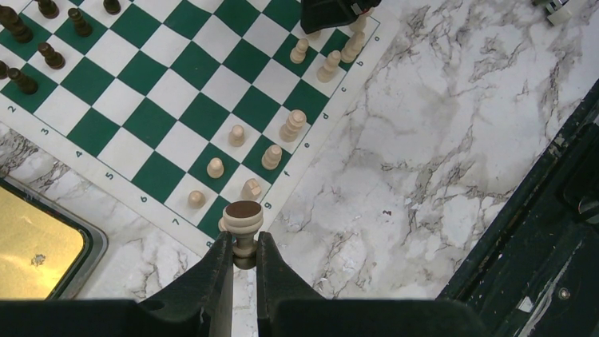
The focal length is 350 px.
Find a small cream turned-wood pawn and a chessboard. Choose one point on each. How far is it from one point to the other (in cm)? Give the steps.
Small cream turned-wood pawn: at (327, 71), depth ≈ 34.4 cm
Chessboard: at (179, 72), depth ≈ 34.2 cm
Gap in the image plane ≈ 14.7 cm
Depth gap = 34.4 − 34.2 = 0.2 cm
Total distance = √(gap in the image plane² + depth gap²) = √(14.7² + 0.2²) = 14.7 cm
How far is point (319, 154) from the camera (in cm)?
34.9
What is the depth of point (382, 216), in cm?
34.8
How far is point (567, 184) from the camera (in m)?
0.377
